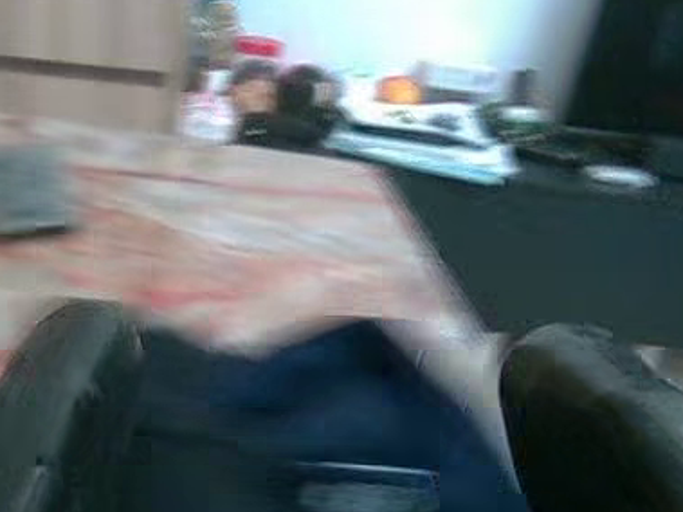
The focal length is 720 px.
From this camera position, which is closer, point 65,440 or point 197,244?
point 65,440

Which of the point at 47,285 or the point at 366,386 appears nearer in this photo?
the point at 366,386

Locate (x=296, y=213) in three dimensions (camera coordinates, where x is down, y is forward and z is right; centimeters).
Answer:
(-3.1, 53.8, -3.4)

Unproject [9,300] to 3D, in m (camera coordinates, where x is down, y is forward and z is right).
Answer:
(0.021, 0.338, -0.163)

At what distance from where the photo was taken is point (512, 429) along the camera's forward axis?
0.10 metres

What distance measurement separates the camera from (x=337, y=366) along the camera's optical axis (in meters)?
0.26

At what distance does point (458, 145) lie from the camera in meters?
1.40

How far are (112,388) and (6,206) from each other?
352 mm

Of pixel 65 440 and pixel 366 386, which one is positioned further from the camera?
pixel 366 386

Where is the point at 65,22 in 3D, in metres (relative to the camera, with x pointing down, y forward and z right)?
(-0.307, 0.942, -0.363)

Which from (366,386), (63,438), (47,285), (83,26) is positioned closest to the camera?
(63,438)

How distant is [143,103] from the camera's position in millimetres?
1009

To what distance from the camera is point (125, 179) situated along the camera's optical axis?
0.53 metres

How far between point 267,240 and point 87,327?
0.39 metres

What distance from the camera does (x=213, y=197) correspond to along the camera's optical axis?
1.748 feet

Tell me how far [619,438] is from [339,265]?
38.8 centimetres

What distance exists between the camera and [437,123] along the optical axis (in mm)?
1459

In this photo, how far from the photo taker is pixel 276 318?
37.6 centimetres

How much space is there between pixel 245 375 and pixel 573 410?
7.15 inches

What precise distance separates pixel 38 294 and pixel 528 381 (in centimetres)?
31.0

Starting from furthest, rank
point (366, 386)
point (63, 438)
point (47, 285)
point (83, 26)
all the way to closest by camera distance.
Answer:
1. point (83, 26)
2. point (47, 285)
3. point (366, 386)
4. point (63, 438)

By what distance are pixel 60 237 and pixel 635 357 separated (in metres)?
0.39

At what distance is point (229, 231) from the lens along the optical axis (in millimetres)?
478
